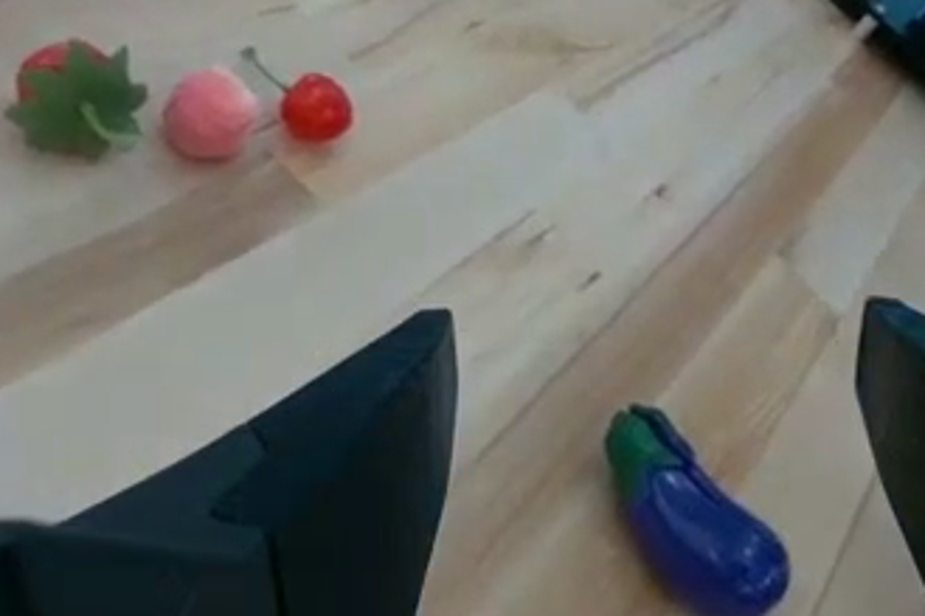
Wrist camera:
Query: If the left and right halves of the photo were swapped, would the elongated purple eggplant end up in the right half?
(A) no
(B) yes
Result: (A) no
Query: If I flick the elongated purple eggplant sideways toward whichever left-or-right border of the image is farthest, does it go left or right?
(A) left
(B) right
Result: (A) left
